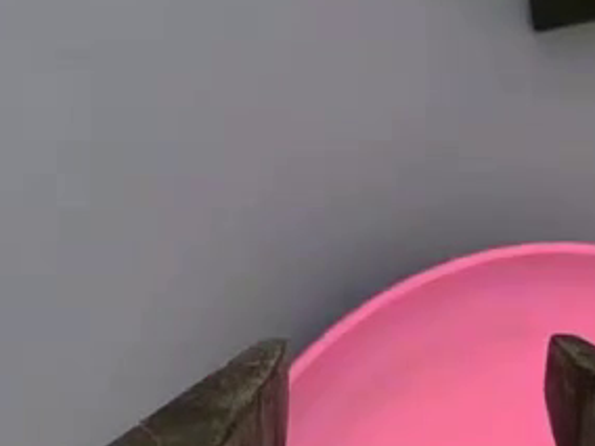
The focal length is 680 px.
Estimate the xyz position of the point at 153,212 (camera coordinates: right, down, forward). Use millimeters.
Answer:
(-38, -3, 186)

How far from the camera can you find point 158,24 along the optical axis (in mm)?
177

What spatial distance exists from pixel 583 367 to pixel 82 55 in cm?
14.0

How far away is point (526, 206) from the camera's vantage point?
0.667 feet

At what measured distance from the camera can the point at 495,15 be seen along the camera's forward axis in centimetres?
19.1

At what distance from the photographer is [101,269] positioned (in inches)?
7.32

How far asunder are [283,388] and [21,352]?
116 mm

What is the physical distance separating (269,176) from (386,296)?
47 mm

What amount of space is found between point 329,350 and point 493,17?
0.104m

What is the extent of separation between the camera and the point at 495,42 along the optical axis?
192mm

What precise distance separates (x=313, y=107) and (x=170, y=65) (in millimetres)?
38

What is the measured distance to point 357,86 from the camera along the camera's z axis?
0.618ft

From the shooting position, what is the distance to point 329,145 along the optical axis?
0.190m

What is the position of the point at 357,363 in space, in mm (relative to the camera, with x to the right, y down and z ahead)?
(17, 39, 188)

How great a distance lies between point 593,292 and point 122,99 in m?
0.144

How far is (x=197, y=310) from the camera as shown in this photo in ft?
0.632

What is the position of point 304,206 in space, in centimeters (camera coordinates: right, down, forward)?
(0.3, -0.5, 19.2)

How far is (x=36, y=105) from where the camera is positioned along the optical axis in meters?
0.176
